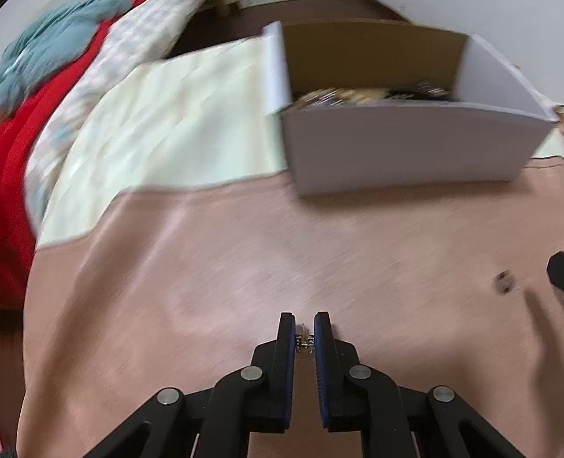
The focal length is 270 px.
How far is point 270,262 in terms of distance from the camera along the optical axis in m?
0.15

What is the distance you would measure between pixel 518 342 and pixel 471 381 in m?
0.04

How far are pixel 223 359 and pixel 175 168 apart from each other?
13.4 centimetres

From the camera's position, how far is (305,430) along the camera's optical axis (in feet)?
0.36

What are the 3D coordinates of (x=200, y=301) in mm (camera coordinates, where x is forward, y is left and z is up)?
(148, 48, -41)

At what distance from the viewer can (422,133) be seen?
0.12 meters

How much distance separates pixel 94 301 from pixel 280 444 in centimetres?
14.6

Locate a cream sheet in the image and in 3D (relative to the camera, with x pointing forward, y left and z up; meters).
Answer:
(177,118), at (0.225, 0.099, 0.104)

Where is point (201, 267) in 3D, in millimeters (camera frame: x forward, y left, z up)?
(157, 49, -23)

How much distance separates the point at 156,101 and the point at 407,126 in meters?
0.25

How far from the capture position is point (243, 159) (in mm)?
191

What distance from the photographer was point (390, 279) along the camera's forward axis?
139 millimetres

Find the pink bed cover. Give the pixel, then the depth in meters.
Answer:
(221,259), 0.158 meters

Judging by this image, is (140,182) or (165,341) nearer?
(165,341)

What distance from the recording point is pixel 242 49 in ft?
0.89

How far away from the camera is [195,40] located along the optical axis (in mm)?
1358

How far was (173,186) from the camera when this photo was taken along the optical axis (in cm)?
18.1

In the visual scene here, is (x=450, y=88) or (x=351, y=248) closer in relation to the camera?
(x=351, y=248)

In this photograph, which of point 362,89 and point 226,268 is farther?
point 362,89
